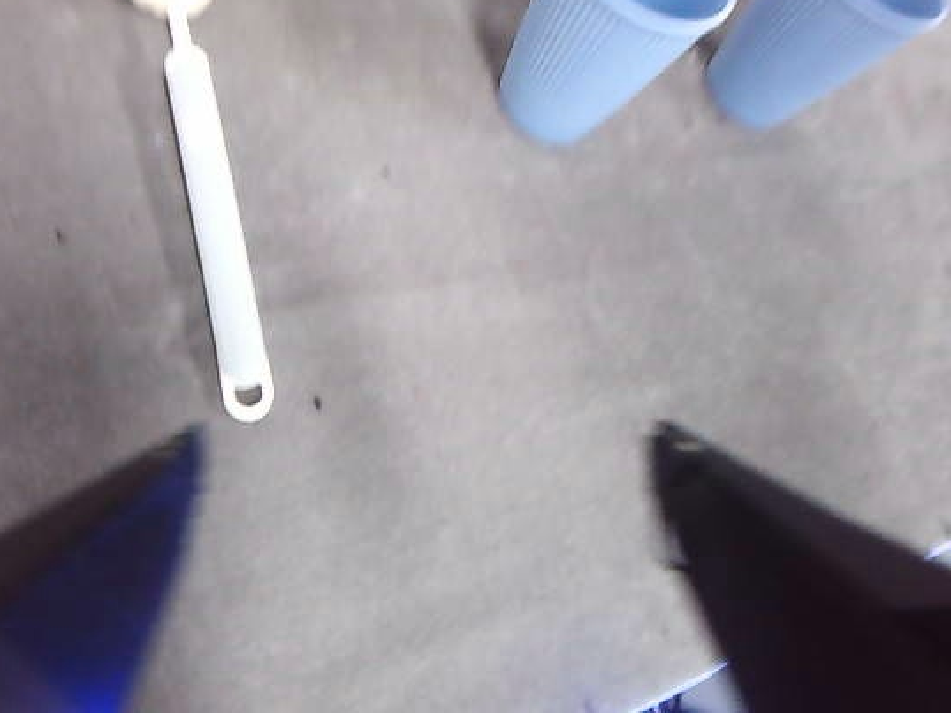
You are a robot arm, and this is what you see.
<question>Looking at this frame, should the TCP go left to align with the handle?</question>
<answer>yes</answer>
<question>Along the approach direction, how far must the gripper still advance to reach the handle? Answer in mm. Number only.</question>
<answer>191</answer>
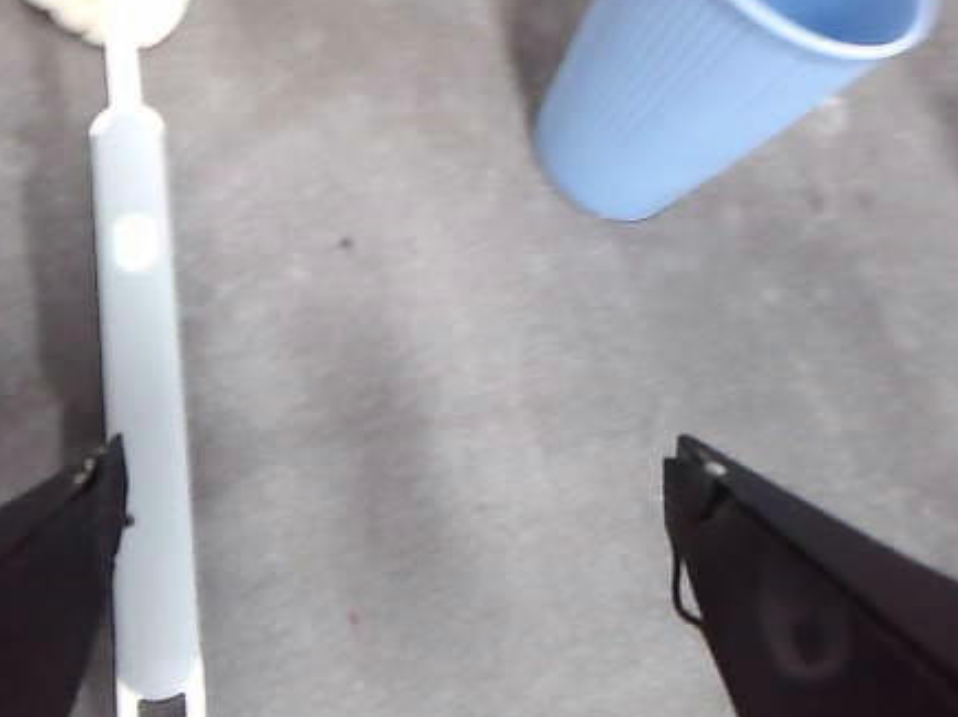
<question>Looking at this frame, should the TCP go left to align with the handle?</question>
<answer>yes</answer>
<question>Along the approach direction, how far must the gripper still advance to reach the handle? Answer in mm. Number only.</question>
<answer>76</answer>
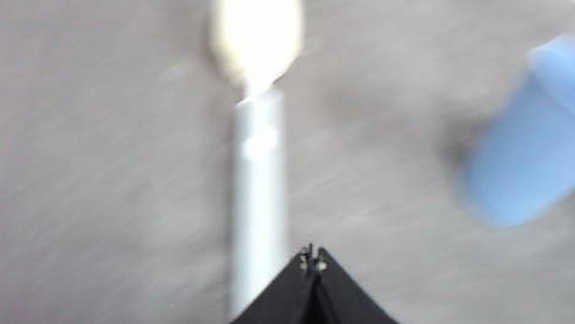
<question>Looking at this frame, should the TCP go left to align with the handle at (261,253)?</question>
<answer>yes</answer>
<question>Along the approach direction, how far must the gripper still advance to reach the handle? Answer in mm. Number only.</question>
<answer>130</answer>
